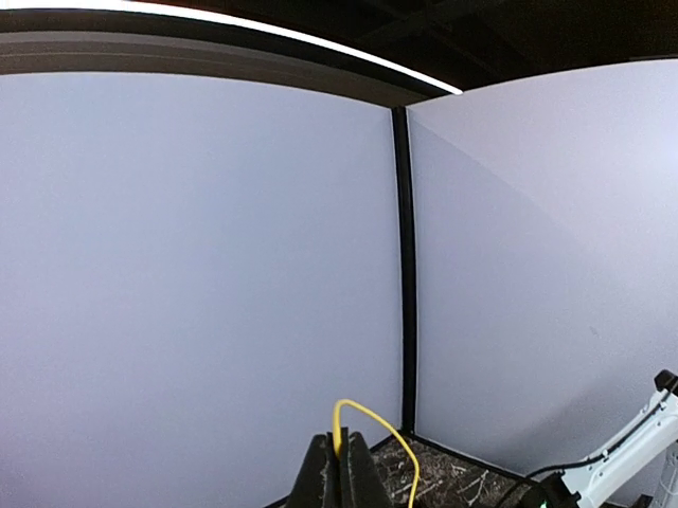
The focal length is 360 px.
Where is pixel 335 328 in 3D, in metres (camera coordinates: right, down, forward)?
(0.012, 0.171, 0.841)

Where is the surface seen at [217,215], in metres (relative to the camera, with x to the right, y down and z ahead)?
(-0.204, -0.073, 0.639)

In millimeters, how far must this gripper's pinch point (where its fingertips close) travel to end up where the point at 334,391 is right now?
806

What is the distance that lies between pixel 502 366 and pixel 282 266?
1.904 ft

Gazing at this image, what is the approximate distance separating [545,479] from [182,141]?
29.58 inches

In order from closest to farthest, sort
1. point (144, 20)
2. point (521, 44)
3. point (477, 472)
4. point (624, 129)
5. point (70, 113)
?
point (70, 113) → point (624, 129) → point (477, 472) → point (144, 20) → point (521, 44)

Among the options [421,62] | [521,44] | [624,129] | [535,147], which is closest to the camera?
[624,129]

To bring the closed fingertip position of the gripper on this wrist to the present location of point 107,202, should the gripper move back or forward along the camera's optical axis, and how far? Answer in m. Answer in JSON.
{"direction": "forward", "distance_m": 0.413}

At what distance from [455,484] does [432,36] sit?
3.239m

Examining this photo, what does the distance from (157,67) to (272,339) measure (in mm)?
2322

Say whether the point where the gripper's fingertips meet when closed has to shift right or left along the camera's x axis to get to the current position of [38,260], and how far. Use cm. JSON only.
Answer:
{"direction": "left", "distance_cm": 45.1}

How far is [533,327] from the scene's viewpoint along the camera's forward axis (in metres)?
0.727

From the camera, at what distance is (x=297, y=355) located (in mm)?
774

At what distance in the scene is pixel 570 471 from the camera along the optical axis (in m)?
0.316

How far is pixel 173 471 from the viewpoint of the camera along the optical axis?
584 mm

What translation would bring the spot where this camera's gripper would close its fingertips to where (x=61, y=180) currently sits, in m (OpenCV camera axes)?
(-0.419, -0.171, 0.358)

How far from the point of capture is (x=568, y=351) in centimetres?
66.2

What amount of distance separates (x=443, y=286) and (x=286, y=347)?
43.7 cm

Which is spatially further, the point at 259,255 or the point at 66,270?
the point at 259,255

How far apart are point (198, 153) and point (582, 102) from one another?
75.9 cm

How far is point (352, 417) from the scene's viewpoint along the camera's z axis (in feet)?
2.932

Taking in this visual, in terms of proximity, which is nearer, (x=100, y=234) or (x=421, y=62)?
(x=100, y=234)

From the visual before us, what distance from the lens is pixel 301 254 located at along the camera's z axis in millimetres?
767

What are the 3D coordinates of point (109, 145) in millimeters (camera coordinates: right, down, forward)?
(-358, -179, 498)

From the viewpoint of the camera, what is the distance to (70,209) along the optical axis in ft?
1.527

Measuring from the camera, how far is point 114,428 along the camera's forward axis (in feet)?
1.695

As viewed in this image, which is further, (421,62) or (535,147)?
(421,62)
